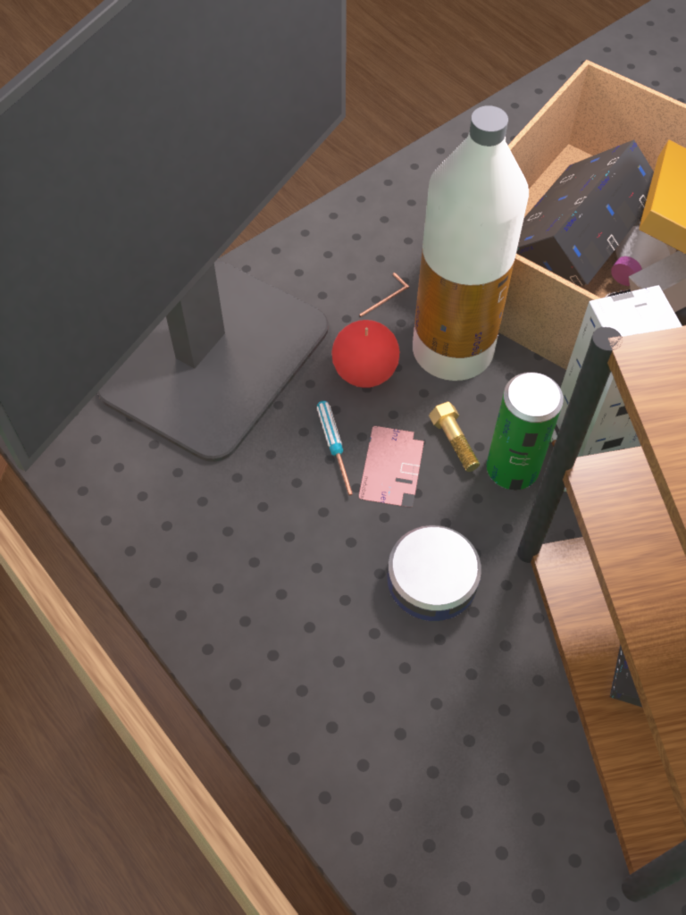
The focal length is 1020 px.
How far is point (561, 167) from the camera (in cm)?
123.7
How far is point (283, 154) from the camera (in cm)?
100.0
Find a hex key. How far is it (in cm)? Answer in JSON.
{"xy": [389, 298], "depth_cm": 113.4}
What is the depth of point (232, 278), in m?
1.139
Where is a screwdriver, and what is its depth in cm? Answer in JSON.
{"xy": [332, 437], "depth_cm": 103.1}
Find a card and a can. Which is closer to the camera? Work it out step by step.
Card: at (392, 466), depth: about 102.7 cm
Can: at (433, 573), depth: about 93.2 cm
Depths: 93.2 < 102.7
Closer: can
